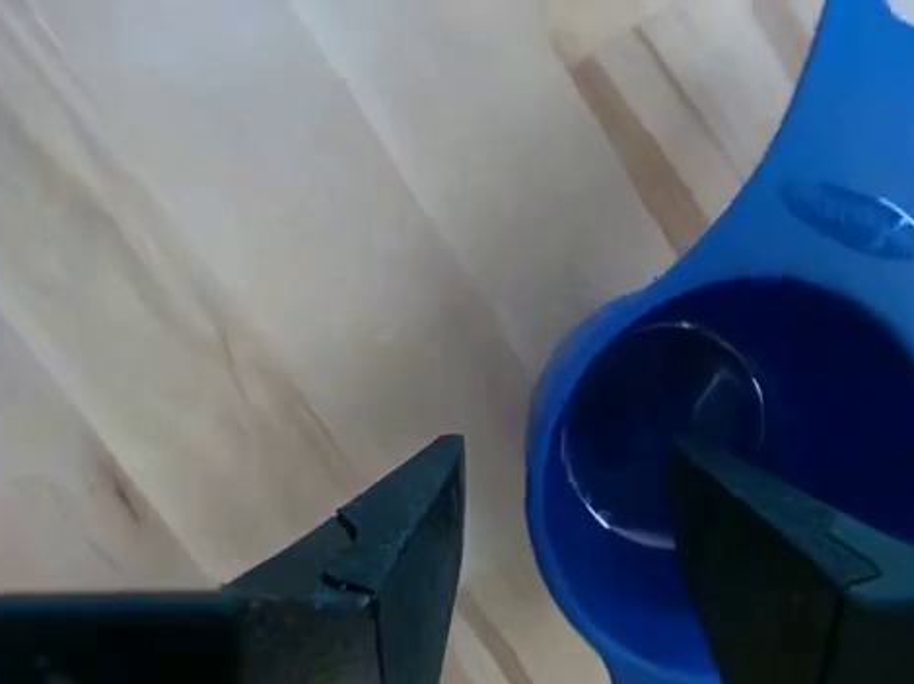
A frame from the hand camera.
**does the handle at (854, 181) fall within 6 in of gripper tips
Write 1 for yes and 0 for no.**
1

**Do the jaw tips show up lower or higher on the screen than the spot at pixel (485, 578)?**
Higher

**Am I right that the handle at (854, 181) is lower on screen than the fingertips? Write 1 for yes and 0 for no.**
0

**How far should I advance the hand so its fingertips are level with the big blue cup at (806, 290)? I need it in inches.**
0.4 in

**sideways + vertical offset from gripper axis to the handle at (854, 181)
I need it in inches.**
Right by 1.8 in; up by 1.8 in

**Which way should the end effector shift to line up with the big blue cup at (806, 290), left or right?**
Right

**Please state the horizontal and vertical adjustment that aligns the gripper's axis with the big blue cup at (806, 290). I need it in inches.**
Right by 1.5 in; up by 1.1 in

